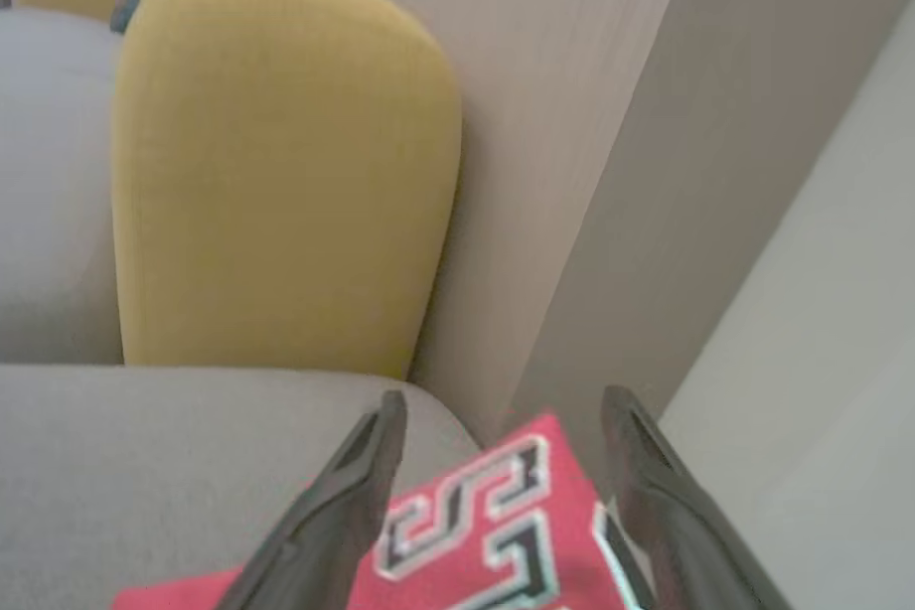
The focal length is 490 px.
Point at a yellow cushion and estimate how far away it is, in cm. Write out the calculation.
Pixel: (278, 166)
Opposite edges: (112, 173), (459, 173)
Apparent span = 459 - 112 = 347 px
Real span ~ 29.9 cm
Depth = focal length * real span / apparent span = 490 * 29.9 / 347 = 42.2 cm
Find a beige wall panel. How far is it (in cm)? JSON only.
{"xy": [616, 166], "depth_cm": 35.9}
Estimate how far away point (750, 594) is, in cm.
6.3
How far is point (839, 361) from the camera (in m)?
0.440
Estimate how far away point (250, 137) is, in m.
0.391
